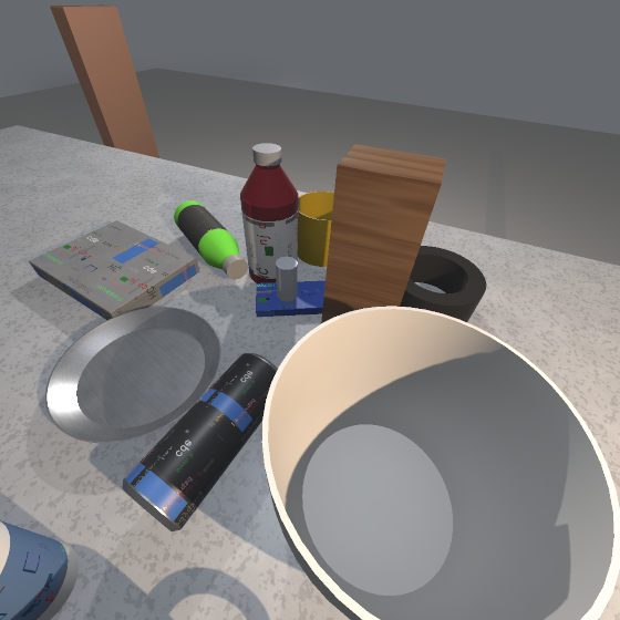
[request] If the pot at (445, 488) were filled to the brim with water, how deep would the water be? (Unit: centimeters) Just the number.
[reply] 12.9
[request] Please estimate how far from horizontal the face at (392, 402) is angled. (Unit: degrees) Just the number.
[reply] 75
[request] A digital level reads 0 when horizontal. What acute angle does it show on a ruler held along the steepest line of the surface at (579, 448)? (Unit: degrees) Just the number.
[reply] 90
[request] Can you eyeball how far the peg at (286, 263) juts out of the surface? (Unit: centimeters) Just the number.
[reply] 4.9
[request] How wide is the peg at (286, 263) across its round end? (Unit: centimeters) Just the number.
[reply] 2.5
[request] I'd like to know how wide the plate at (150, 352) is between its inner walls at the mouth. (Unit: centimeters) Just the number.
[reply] 15.4
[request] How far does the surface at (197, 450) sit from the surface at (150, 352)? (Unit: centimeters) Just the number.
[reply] 15.4
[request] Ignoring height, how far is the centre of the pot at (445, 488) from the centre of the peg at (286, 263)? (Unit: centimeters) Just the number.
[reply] 23.8
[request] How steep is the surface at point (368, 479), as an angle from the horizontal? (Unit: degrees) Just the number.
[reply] 0
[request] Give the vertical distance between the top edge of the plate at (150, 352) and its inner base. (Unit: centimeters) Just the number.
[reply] 1.4
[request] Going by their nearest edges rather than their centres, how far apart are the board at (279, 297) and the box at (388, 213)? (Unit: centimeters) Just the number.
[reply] 0.5
